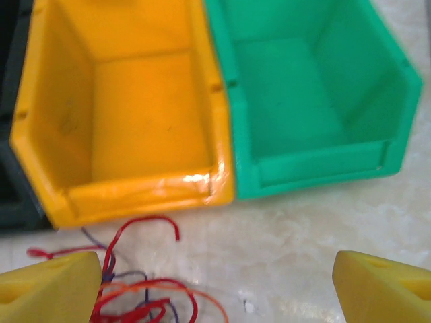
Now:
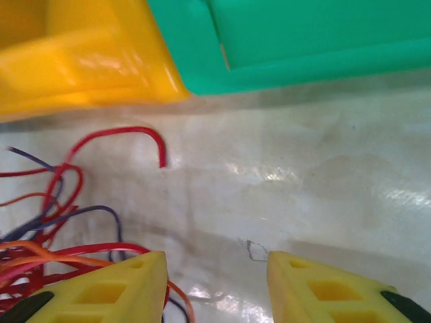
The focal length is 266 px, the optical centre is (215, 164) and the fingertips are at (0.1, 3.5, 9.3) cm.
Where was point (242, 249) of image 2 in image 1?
[240, 305]
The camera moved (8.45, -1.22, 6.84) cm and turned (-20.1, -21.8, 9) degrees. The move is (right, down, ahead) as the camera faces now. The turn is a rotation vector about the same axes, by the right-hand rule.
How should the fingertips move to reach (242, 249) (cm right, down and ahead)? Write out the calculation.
Same point in image 1: (240, 305)
Lens distortion: small
With the camera's turn undone = (240, 305) rotated by (20.1, 21.8, -9) degrees = (358, 196)
Shift in x = 358 - 242 = 116 px
Pixels from centre = 358 - 215 = 143 px
Depth = (focal length × move right - pixels from centre × move ahead) / shift = (266 × 8.45 - 143 × 6.84) / 116 = (2247.7 - 978.12) / 116 = 1269.58 / 116 = 10.9 cm
Right of the camera = (x - centre x) × depth / focal length = (242 - 215) × 10.9 / 266 = 1.1 cm
Down from the camera = (y - centre y) × depth / focal length = (249 - 164) × 10.9 / 266 = 3.5 cm
Offset = (right, down, depth) - fingertips = (1.1, 3.5, 10.9) - (0.1, 3.5, 9.3) = (1.0, 0.0, 1.6) cm
If I closed now, would that point be between the fingertips? maybe
